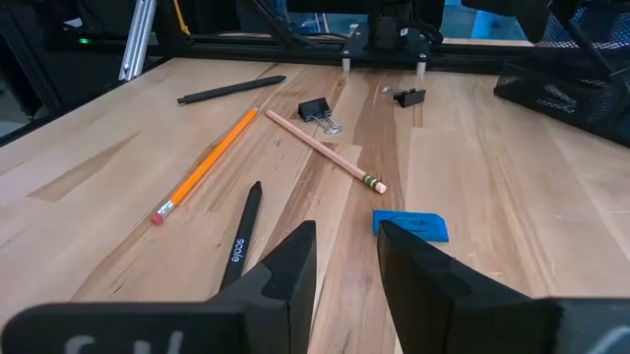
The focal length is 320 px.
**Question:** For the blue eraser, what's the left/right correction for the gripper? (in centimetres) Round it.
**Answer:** 6 centimetres to the right

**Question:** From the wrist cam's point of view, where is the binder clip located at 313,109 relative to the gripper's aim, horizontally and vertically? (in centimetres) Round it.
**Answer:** 2 centimetres to the left / 0 centimetres up

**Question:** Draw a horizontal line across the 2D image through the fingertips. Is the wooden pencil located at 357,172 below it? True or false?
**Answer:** False

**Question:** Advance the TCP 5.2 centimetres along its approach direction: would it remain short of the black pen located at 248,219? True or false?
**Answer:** True

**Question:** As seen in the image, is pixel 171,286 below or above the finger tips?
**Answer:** Below

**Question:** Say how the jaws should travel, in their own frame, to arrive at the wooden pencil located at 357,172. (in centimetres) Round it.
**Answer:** 2 centimetres to the right / 3 centimetres down / 15 centimetres forward

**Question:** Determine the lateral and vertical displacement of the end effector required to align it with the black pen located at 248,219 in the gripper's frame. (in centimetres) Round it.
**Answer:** 6 centimetres to the left / 5 centimetres down

